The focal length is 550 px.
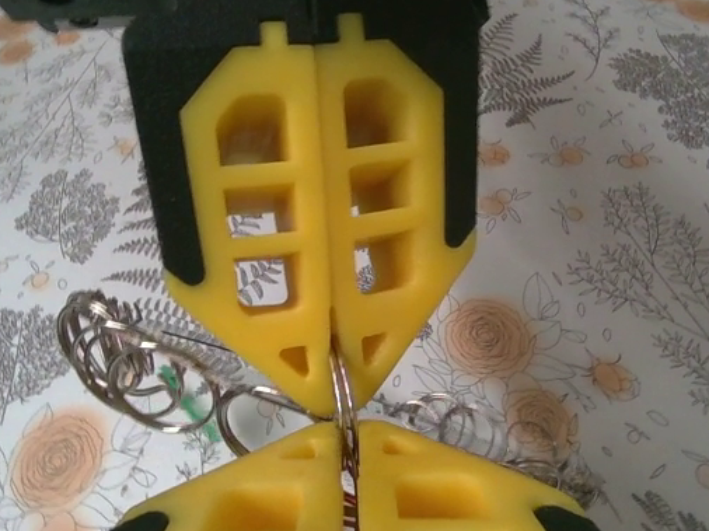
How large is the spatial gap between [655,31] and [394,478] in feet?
1.34

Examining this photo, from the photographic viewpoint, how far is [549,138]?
12.68 inches

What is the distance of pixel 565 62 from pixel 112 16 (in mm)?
333

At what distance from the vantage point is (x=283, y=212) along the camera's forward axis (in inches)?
3.68

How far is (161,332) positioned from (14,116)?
212 millimetres

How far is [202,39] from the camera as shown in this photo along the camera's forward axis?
7.4cm

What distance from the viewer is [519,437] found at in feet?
0.75

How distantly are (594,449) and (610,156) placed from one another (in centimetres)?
16.9

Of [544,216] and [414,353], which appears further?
[544,216]

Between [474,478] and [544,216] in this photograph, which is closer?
[474,478]

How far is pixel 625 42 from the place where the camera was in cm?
36.8

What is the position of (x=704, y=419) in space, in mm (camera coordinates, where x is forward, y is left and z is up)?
(230, -144, -64)

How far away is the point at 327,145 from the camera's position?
8.2 cm

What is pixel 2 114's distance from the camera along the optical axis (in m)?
0.36

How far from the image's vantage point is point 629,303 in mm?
261

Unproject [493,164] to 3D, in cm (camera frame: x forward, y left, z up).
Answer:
(31.2, -8.0, 5.8)

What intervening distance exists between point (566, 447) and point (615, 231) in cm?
11.8

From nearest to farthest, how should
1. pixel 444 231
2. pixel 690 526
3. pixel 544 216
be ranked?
pixel 444 231 < pixel 690 526 < pixel 544 216

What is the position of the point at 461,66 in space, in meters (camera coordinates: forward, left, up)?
(0.084, -0.017, 0.031)

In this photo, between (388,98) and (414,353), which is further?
(414,353)

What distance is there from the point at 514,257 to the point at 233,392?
0.15 meters

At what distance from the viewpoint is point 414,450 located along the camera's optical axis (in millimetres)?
80

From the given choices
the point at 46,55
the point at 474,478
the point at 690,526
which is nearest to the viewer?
the point at 474,478
